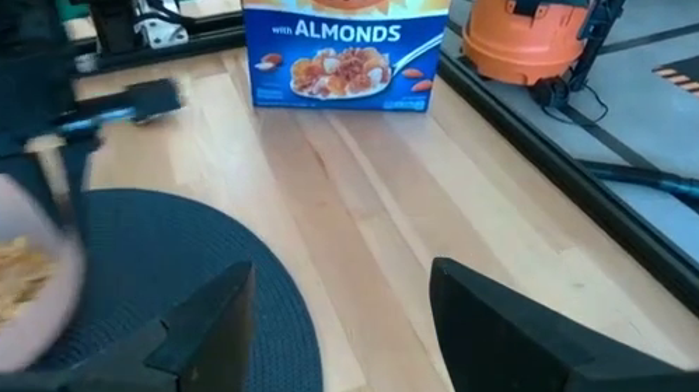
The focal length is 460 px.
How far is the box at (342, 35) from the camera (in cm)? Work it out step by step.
True size ≈ 19.0 cm
Endpoints: (247, 35), (441, 35)
Size in pixels = 441 - 247 = 194 px
Distance = focal length * true size / size in pixels = 460 * 19.0 / 194 = 45.1 cm
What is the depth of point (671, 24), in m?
2.412
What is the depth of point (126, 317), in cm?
33.7
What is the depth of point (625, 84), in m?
2.028
